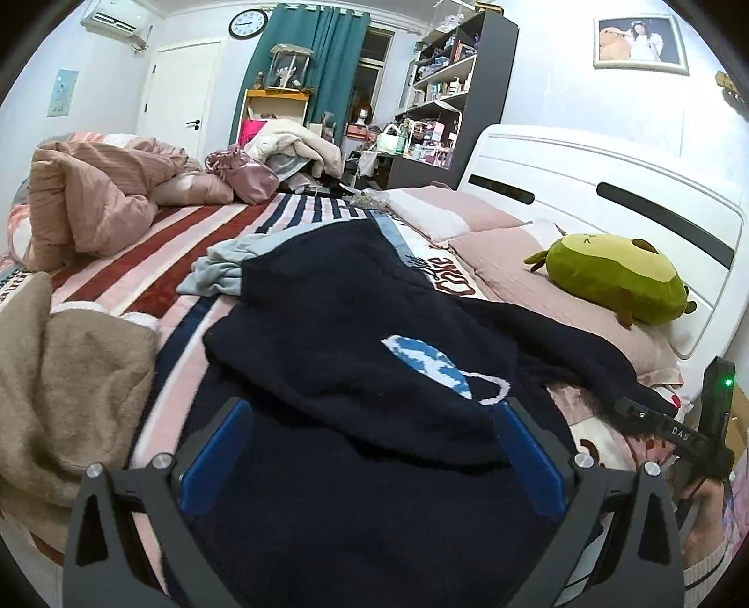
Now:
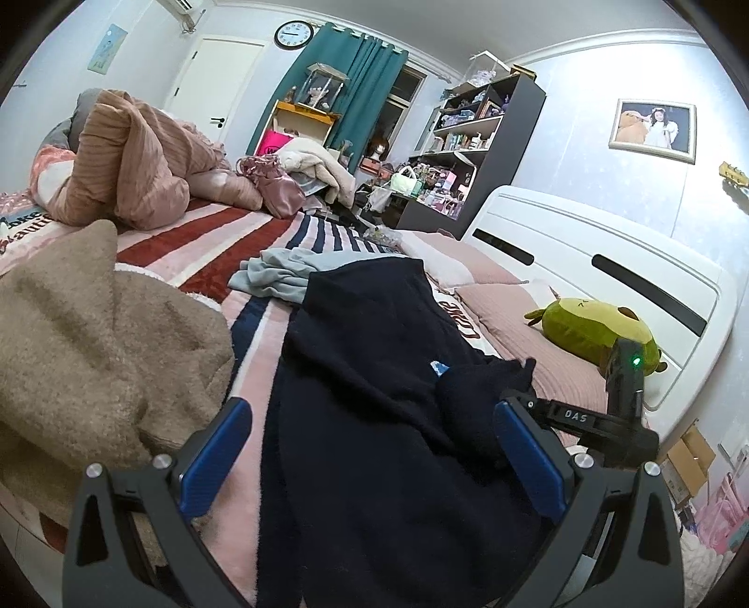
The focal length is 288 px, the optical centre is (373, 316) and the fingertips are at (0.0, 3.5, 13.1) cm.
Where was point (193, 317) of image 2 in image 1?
[116, 341]
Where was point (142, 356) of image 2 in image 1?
[63, 390]
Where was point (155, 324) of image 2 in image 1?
[77, 357]
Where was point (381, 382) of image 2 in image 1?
[310, 376]
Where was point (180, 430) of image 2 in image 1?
[92, 452]
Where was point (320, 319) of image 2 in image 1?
[256, 310]
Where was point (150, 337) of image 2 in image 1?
[73, 370]
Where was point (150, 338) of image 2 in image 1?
[73, 371]
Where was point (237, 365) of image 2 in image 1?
[161, 377]
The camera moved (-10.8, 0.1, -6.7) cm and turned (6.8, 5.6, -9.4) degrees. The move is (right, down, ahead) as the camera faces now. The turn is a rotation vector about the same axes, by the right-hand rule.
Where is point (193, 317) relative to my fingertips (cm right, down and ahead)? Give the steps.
Match in image 1: (116, 341)
Lens distortion: too large to triangulate
Depth by eye ≈ 24.0 cm
Right of the camera ≈ -17.5 cm
Down from the camera ≈ 0.2 cm
From the fingertips = (right, down, depth) - fingertips = (-17.5, 0.2, 24.0) - (0.0, 3.5, 13.1) = (-17.5, -3.3, 10.9) cm
Would closing now pinch that exact spot? no
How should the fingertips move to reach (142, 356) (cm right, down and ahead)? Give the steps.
Match in image 1: (63, 390)
Lens distortion: too large to triangulate
Depth by eye ≈ 15.6 cm
Right of the camera ≈ -16.7 cm
Down from the camera ≈ 2.9 cm
From the fingertips = (right, down, depth) - fingertips = (-16.7, 2.9, 15.6) - (0.0, 3.5, 13.1) = (-16.7, -0.6, 2.5) cm
Would closing now pinch that exact spot? no
